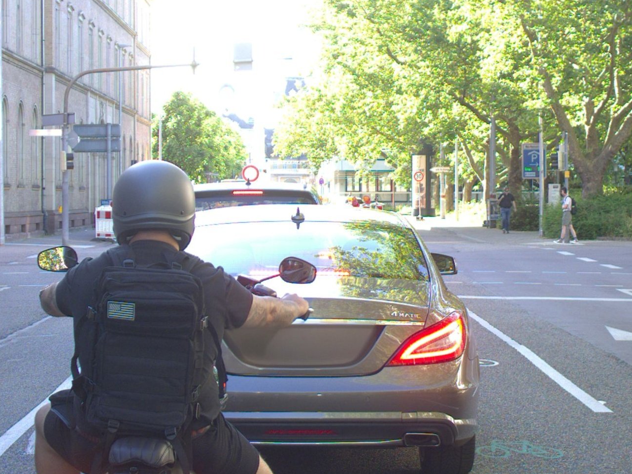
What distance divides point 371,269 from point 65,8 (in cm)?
5331

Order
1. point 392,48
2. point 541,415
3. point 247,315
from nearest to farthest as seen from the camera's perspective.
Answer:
point 247,315
point 541,415
point 392,48

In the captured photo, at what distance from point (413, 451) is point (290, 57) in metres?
44.2

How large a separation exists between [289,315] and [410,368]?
252 centimetres

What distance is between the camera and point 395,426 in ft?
25.9

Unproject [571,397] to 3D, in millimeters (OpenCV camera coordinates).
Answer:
(1915, 1198, 12668)

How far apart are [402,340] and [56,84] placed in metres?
53.6

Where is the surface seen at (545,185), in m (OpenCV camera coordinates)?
(9.85, -2.22, 72.53)

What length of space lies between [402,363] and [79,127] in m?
56.8

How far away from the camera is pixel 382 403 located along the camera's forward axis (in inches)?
308

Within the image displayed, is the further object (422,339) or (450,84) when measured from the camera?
(450,84)

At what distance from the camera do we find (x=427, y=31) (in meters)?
70.0

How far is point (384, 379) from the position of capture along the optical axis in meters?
7.94

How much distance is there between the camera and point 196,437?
16.0 feet

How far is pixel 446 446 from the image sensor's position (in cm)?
801

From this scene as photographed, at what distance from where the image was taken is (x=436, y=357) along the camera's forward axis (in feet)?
26.4

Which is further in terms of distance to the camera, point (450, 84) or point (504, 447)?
point (450, 84)

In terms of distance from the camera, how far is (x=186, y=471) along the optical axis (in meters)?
4.93

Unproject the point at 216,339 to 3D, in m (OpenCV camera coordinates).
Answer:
(-0.29, 0.30, 4.93)

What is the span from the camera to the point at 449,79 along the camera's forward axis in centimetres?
7262

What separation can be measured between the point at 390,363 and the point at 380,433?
0.33m

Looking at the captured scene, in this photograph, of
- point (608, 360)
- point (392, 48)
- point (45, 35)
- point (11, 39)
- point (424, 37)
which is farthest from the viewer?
point (392, 48)

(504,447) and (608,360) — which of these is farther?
(608,360)
